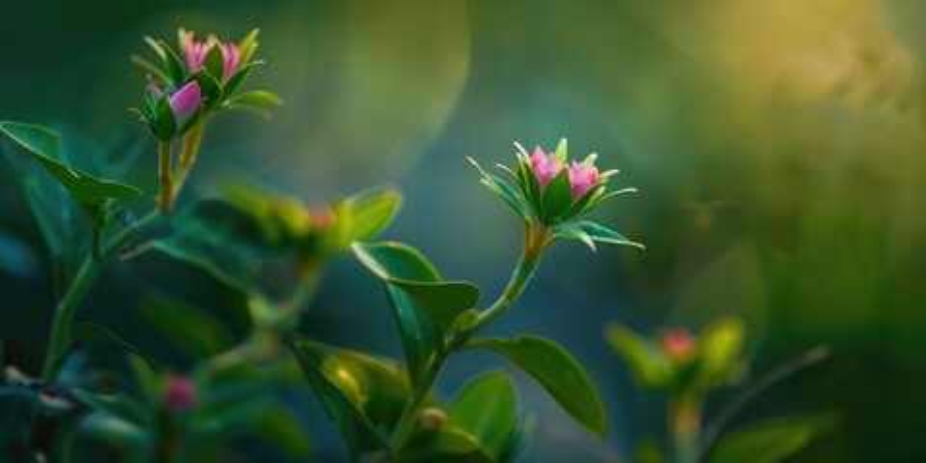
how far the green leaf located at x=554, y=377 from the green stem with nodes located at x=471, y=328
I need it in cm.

1.9 centimetres

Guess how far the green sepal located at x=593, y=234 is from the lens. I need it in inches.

12.4 inches

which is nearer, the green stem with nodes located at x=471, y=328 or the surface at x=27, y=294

The green stem with nodes located at x=471, y=328

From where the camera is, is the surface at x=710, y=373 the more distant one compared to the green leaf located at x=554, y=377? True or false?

True

